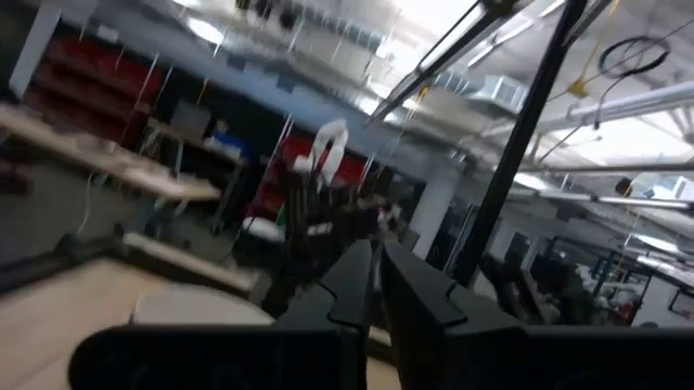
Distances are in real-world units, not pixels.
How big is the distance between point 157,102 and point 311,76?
1664 mm

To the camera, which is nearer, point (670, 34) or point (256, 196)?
point (670, 34)

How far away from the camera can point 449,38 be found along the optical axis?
2396 millimetres

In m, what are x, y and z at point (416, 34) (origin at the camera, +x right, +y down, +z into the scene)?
(0.607, -1.477, 3.142)

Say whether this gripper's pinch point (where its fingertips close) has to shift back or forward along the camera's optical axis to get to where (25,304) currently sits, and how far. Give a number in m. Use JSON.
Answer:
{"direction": "forward", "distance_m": 0.365}

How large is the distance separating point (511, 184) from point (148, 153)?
3.144 metres

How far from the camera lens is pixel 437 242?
4.686 meters

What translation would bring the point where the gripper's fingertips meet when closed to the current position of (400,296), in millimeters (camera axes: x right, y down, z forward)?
(2, 4, -26)

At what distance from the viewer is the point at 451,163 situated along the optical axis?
4.746 meters

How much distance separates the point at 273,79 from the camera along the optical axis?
3.992 metres

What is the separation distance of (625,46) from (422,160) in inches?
106.61

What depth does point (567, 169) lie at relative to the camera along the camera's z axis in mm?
4140

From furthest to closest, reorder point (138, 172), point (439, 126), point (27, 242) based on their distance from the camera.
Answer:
point (439, 126)
point (27, 242)
point (138, 172)

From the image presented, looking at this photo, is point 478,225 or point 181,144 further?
point 181,144

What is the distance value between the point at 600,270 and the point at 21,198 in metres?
5.781

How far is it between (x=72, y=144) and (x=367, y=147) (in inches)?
125.72

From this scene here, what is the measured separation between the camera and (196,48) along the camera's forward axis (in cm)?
380.1

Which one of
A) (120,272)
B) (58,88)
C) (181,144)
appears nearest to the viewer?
(120,272)

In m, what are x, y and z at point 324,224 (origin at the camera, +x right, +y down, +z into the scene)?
(-0.042, 0.046, 0.606)

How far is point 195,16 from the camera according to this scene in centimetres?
381.2

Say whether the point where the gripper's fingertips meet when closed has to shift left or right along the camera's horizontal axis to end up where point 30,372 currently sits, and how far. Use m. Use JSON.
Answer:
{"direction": "left", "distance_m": 0.354}

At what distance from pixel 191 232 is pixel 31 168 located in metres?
1.465

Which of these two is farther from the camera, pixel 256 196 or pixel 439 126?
pixel 439 126

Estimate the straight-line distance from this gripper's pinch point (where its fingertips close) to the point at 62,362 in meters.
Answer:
0.487

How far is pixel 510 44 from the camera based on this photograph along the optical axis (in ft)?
9.956

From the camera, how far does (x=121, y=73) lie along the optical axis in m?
3.470

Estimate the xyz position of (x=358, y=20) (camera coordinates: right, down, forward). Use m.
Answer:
(0.083, -1.653, 3.238)
